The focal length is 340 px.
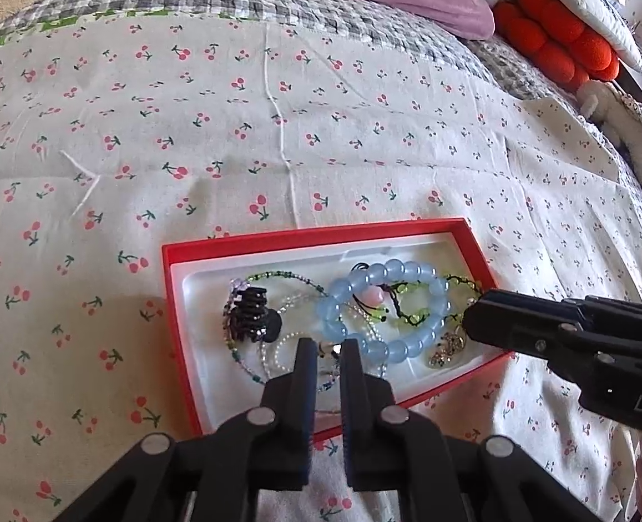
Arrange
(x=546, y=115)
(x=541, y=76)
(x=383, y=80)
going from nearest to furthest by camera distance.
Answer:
1. (x=383, y=80)
2. (x=546, y=115)
3. (x=541, y=76)

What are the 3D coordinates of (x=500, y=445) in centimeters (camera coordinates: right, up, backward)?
(4.1, -4.2, -6.2)

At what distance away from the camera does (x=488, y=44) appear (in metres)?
0.584

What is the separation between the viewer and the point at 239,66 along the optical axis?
279 millimetres

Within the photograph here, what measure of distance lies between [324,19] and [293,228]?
0.946 ft

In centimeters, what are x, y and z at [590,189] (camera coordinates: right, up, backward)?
(40.7, 11.0, -39.0)

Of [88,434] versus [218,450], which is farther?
[88,434]

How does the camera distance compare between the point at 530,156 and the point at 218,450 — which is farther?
the point at 530,156

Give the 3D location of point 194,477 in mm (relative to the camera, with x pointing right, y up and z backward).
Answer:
(-29, -48, -62)

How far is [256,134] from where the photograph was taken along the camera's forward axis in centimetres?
24.4

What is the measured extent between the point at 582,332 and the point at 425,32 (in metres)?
0.527

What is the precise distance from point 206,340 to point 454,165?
0.295 m

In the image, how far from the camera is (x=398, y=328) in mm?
174

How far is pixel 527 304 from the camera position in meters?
0.138

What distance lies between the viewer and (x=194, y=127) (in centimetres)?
22.3

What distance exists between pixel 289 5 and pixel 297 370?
39.8 centimetres

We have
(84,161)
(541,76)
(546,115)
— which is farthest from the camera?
(541,76)

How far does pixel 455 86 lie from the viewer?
0.382 meters

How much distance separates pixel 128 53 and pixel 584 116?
902 millimetres

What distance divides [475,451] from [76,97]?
33.4 centimetres

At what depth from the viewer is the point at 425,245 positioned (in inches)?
7.87

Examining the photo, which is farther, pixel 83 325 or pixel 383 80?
pixel 383 80

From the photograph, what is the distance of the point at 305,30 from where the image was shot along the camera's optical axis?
30.0 cm
